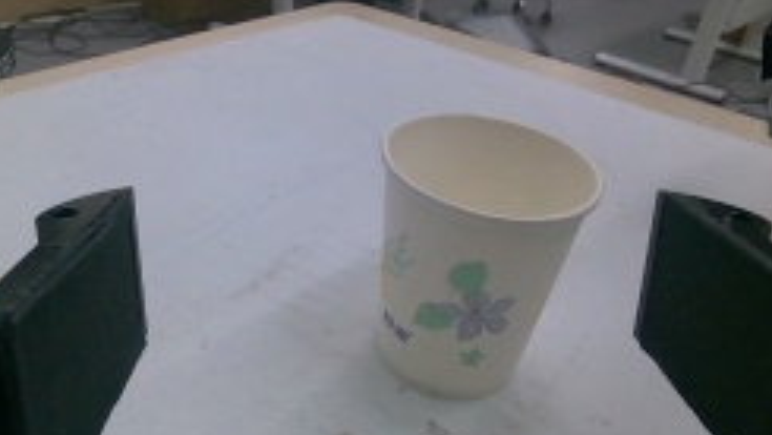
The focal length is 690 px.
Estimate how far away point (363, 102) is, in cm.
47.0
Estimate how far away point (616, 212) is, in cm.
36.9
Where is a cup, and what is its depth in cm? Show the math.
Location: (489, 184)
Edges: (483, 390), (493, 120)
Span in pixels = √((493 - 483)² + (390 - 120)²) = 270 px
Real span ≈ 9.5 cm
Depth = focal length · real span / span in pixels = 690 · 9.5 / 270 = 24.3 cm
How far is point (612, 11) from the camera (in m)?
3.535
